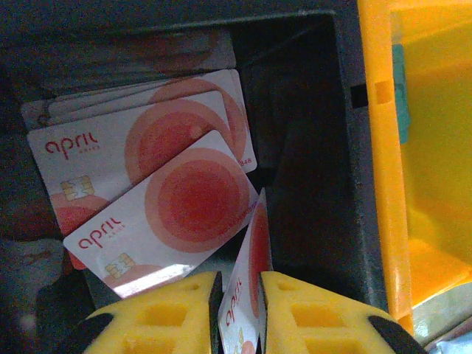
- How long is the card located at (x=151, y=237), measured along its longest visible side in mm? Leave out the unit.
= 84
